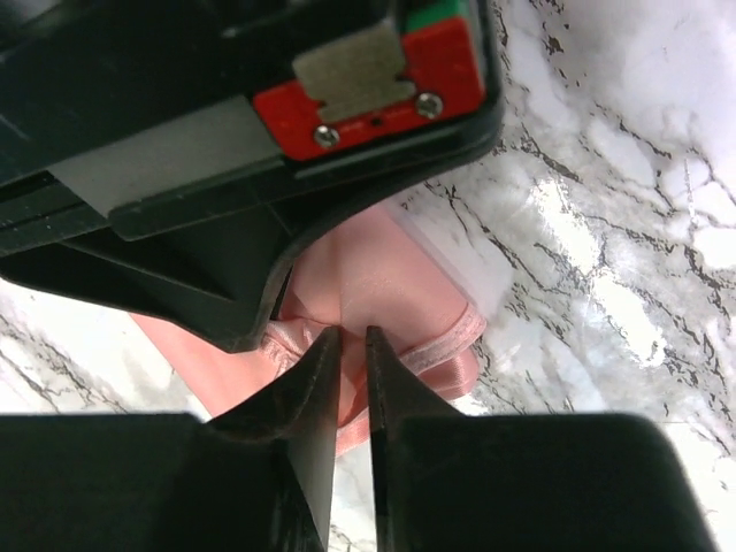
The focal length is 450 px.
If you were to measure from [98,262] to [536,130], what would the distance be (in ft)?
0.392

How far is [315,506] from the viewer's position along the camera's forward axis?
0.083m

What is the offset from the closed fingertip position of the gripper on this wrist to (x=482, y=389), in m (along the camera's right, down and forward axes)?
(0.044, 0.018, 0.004)

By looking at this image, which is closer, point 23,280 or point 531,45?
point 23,280

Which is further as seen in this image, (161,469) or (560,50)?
(560,50)

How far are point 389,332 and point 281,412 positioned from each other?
0.221 feet

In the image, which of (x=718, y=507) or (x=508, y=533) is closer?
(x=508, y=533)

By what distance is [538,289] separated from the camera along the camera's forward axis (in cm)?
14.0

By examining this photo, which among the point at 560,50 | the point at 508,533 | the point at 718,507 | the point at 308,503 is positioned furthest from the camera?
the point at 718,507

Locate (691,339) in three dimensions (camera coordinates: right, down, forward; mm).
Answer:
(97, 19, 135)

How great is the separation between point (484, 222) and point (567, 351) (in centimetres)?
5.0

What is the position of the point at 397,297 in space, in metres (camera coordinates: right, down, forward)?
(0.008, 0.006, 0.142)

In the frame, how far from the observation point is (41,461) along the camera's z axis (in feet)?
0.106

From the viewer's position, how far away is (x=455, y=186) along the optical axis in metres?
0.137

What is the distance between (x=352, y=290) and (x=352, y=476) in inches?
3.16

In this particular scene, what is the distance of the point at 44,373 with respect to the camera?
0.193 metres

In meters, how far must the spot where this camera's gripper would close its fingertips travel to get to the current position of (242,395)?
0.046

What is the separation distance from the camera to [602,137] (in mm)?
125

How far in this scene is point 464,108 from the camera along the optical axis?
39 millimetres

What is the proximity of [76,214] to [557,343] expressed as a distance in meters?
0.132

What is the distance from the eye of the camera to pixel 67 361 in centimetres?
18.9

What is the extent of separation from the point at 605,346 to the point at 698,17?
9.2cm

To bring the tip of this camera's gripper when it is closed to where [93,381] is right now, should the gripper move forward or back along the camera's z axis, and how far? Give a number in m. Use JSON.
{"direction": "forward", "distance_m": 0.040}

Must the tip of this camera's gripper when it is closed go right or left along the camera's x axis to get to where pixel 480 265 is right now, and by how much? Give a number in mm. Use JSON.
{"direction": "right", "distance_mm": 40}

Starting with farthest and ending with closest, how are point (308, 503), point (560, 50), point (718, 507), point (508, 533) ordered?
point (718, 507) → point (560, 50) → point (308, 503) → point (508, 533)

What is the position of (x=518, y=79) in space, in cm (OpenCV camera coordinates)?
(4.1, -5.5, 12.5)

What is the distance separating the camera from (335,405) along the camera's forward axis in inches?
4.70
